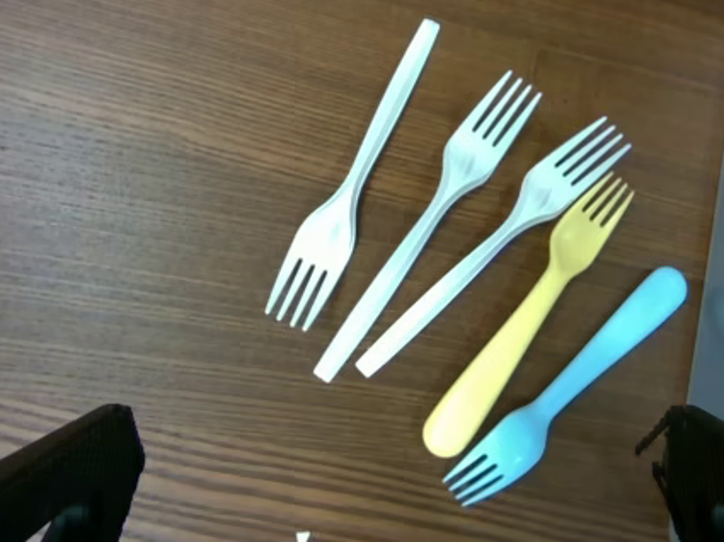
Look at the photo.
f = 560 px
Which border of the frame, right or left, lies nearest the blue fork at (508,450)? Right
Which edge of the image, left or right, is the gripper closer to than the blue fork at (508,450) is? Left
